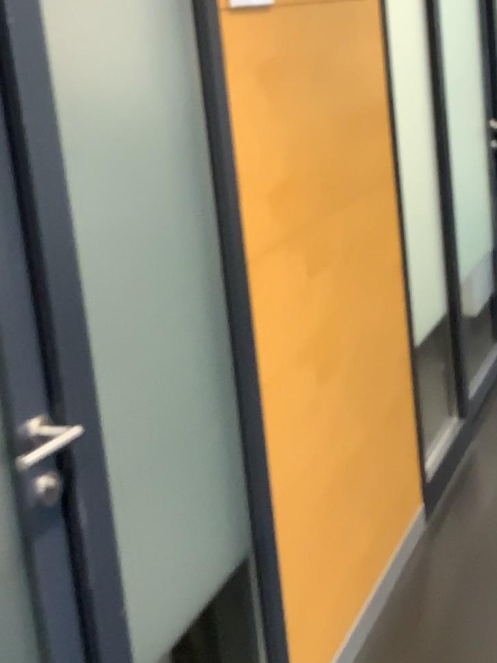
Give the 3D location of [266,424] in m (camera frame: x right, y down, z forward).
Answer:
(0.04, 0.19, 2.31)

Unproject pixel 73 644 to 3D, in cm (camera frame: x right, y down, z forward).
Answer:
(-25, 45, 169)

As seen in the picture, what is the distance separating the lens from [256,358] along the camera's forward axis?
2.24m

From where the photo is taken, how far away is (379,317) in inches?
116

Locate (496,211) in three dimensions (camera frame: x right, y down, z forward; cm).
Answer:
(102, -49, 445)

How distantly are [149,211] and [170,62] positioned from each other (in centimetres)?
28

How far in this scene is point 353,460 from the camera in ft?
9.17

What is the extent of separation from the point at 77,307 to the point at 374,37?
153 centimetres

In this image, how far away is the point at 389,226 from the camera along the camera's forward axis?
2990mm

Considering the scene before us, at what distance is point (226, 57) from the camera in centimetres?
208

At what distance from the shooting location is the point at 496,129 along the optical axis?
14.3ft

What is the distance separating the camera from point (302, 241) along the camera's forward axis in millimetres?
2472

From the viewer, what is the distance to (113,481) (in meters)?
1.79

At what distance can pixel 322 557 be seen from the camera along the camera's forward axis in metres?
2.62
